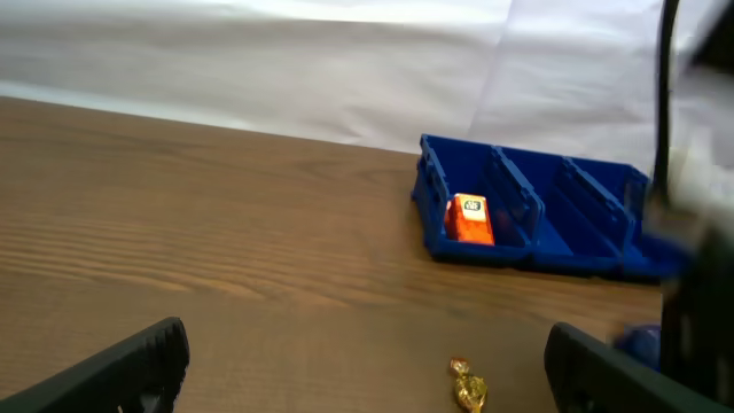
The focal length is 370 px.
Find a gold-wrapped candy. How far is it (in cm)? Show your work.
Pixel: (468, 386)
Edge pixels: (454, 388), (483, 381)
Apparent span = sqrt((483 - 454)^2 + (388 - 381)^2) = 30 px
True span ≈ 2.2 cm
Depth = focal length * true span / apparent span = 370 * 2.2 / 30 = 27.1 cm
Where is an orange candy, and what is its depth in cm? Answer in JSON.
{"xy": [471, 218], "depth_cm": 39.1}
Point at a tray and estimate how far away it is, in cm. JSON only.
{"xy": [596, 188], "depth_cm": 41.7}
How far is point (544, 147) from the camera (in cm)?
61.2
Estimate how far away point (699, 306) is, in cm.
16.8
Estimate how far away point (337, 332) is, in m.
0.30
